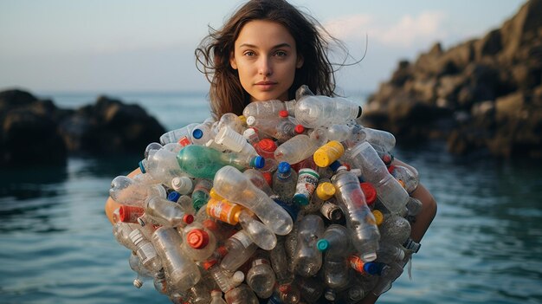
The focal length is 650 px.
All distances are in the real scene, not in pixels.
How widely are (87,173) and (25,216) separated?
652 centimetres

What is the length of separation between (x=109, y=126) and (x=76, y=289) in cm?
1810

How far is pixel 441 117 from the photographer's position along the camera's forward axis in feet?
94.2

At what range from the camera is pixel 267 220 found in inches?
106

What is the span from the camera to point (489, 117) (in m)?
23.8

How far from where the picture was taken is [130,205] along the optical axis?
310 centimetres

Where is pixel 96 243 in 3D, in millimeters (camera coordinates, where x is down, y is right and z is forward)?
(1320, -2510, 9344)

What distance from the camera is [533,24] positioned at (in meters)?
32.6

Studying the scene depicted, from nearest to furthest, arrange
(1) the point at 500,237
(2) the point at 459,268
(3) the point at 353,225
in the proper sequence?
(3) the point at 353,225 < (2) the point at 459,268 < (1) the point at 500,237

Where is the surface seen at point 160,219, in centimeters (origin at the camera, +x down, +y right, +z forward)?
(30, -49, 286)

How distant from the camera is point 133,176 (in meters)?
3.31

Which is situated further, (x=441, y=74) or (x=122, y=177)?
(x=441, y=74)

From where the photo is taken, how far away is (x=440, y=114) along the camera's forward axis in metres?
28.7

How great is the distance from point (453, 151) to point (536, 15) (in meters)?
15.0

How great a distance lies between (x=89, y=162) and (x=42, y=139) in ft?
5.24

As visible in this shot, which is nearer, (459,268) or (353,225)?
(353,225)

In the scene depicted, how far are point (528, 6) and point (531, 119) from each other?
1611 cm

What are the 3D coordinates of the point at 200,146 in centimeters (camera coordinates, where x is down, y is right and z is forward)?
(-2, -32, 298)

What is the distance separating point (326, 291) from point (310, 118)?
83 centimetres

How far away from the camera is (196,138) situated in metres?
3.12

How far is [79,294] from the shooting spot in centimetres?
712

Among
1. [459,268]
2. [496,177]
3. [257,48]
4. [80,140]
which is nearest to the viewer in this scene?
[257,48]
